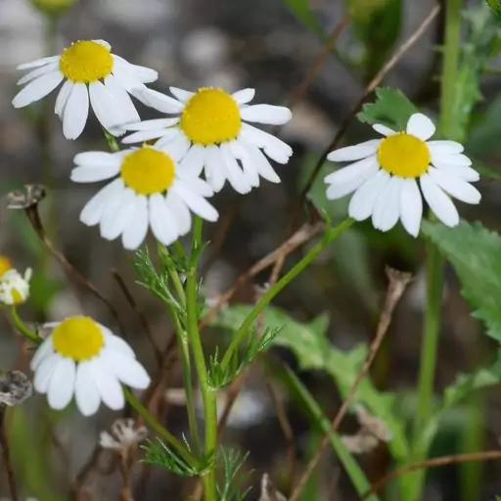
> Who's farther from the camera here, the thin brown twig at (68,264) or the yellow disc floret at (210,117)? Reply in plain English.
Comparing how far the thin brown twig at (68,264) and the yellow disc floret at (210,117) are from the camera, the farther is the thin brown twig.
